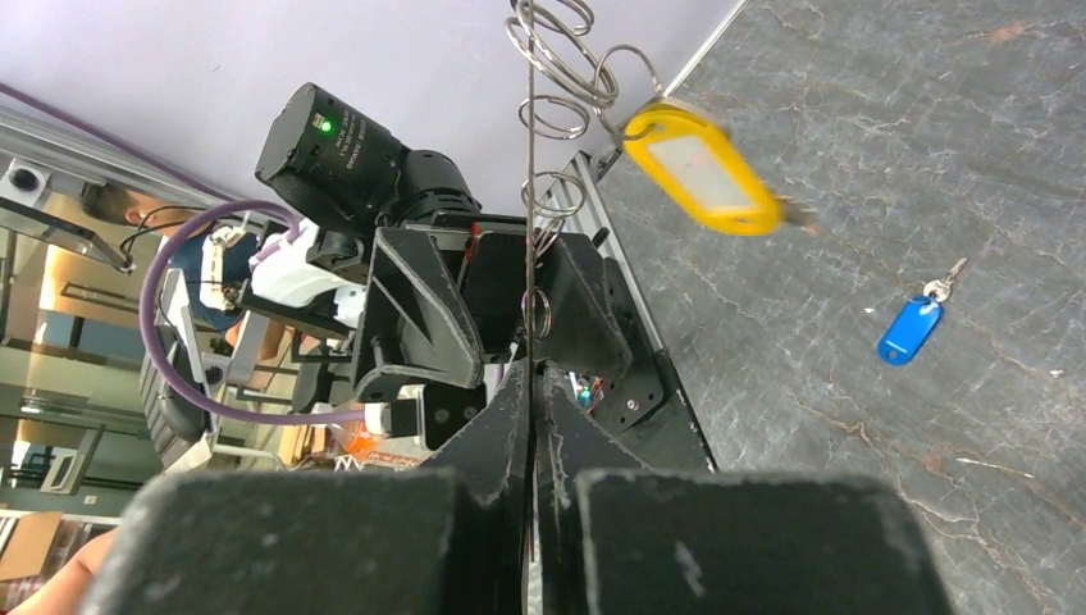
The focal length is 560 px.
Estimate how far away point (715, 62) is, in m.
0.593
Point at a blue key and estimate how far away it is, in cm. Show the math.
Pixel: (921, 313)
Edge pixels: (888, 361), (932, 299)
Apparent size = sqrt((932 - 888)**2 + (361 - 299)**2) = 76 px
Real size ~ 4.7 cm
Depth = focal length * real size / apparent size = 560 * 4.7 / 76 = 34.6 cm
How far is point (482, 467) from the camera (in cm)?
7.8
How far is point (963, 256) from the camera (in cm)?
34.1
